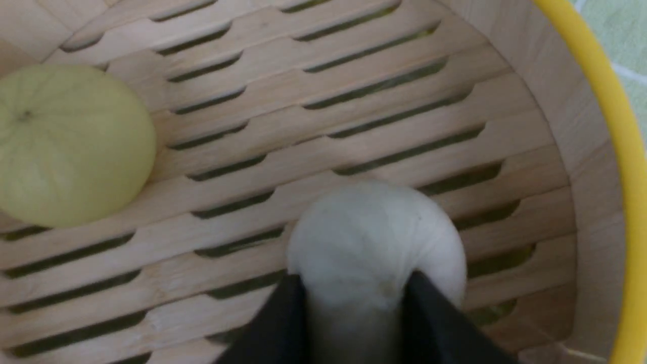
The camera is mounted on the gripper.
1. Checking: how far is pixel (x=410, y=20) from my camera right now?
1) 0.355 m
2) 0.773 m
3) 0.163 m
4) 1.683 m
3
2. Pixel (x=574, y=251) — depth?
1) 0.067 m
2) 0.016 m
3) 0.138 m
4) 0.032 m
3
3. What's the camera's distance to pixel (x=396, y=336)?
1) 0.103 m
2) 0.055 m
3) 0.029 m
1
